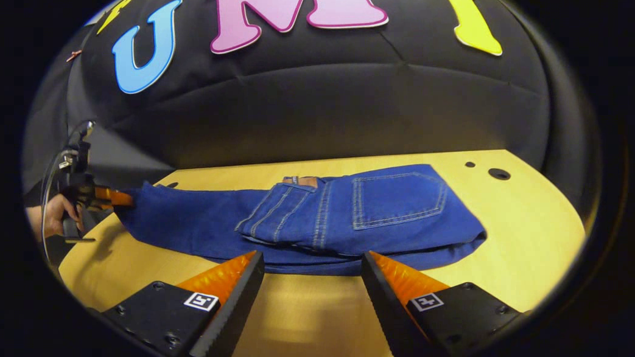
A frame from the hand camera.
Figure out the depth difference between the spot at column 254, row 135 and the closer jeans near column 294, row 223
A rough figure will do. From the camera, the spot at column 254, row 135 is more distant than the jeans near column 294, row 223 by 0.19 m.
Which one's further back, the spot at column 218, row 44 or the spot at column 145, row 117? Given the spot at column 218, row 44 and the spot at column 145, row 117, the farther one from the lens is the spot at column 145, row 117.
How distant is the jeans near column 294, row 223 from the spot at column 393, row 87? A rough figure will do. Between the spot at column 393, row 87 and the jeans near column 294, row 223, the distance is 0.33 m.
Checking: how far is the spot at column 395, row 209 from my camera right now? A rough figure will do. From where the picture was taken, the spot at column 395, row 209 is about 0.22 m away.
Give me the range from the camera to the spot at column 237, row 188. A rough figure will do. The camera is separated from the spot at column 237, row 188 by 0.39 m.
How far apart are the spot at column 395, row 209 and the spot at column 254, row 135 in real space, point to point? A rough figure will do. The spot at column 395, row 209 and the spot at column 254, row 135 sit about 0.35 m from each other.
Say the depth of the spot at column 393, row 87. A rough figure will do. The range from the camera to the spot at column 393, row 87 is 0.32 m.
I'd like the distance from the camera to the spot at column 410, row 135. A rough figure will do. The spot at column 410, row 135 is at a depth of 0.39 m.
